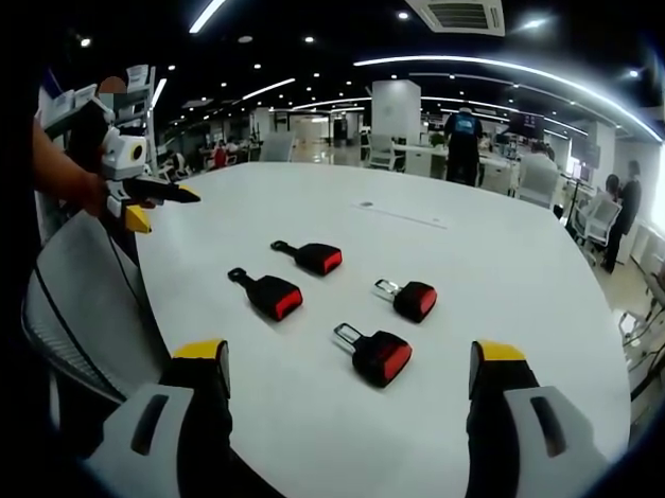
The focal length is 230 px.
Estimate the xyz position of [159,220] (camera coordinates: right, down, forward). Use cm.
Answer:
(-70.0, -11.1, 70.5)

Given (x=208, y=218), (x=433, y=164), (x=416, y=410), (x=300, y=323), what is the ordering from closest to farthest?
(x=416, y=410) → (x=300, y=323) → (x=208, y=218) → (x=433, y=164)

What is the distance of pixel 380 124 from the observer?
4552 millimetres

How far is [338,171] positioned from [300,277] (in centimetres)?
108.6

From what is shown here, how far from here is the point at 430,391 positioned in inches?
7.20

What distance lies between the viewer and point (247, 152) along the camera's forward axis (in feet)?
16.08

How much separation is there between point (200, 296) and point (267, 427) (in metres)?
0.25

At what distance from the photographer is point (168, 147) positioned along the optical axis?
4.65 metres

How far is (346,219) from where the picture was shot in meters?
0.60

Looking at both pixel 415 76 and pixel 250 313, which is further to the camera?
pixel 415 76

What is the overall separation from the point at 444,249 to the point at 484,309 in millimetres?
194

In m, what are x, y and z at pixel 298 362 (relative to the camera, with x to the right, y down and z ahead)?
(-0.039, 0.128, 0.228)

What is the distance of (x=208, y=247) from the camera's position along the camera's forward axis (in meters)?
0.49

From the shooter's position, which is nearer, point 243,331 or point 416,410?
point 416,410

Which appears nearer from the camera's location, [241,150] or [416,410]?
[416,410]

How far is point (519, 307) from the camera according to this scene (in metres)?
0.26

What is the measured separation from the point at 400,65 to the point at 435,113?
1956 millimetres

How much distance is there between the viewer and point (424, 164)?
332.1 cm

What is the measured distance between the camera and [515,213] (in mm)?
677

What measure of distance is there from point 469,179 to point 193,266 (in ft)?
9.31

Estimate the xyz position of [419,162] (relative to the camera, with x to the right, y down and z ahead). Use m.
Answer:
(1.445, -1.448, 3.362)

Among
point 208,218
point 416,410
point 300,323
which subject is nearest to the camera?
point 416,410

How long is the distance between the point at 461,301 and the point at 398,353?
0.17 metres
